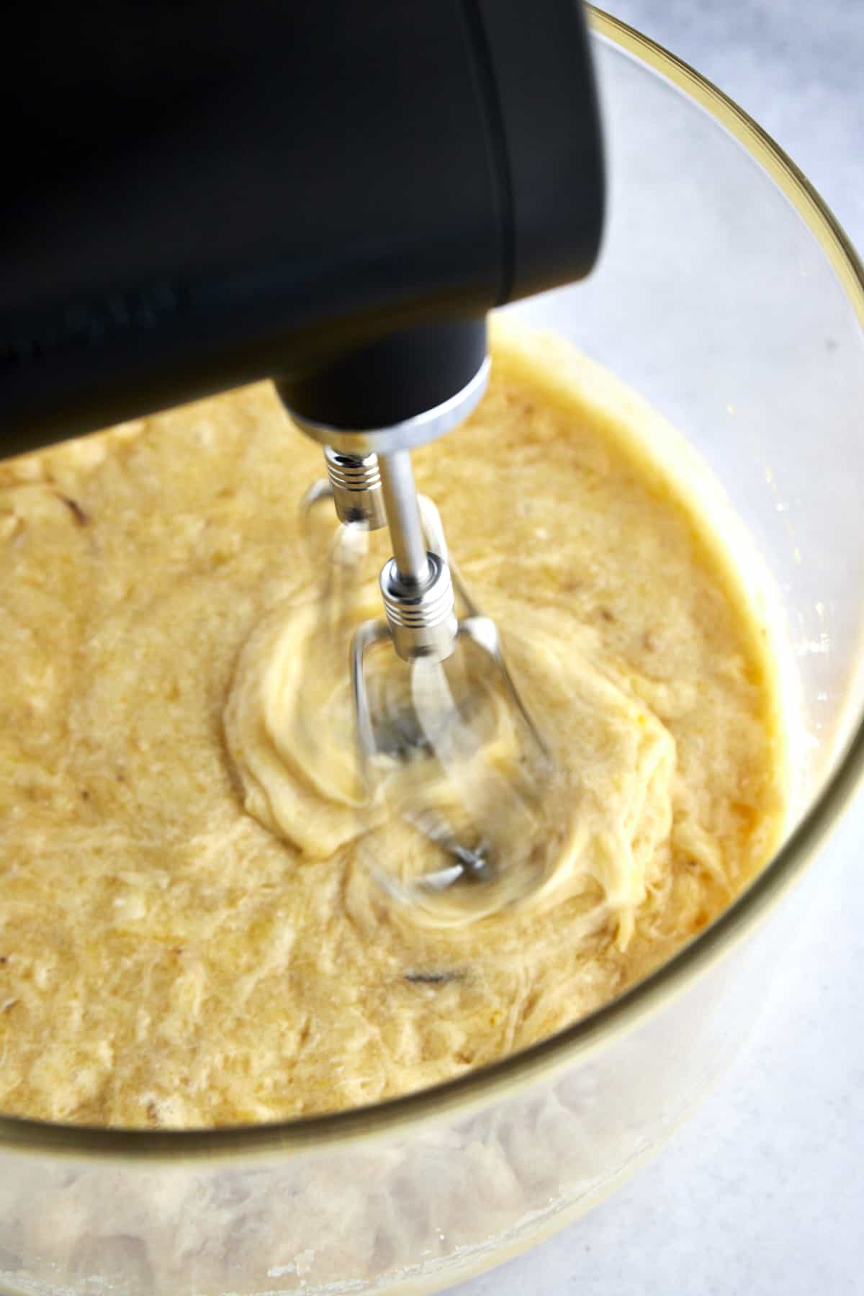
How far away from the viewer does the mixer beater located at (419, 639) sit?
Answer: 46.9 cm.
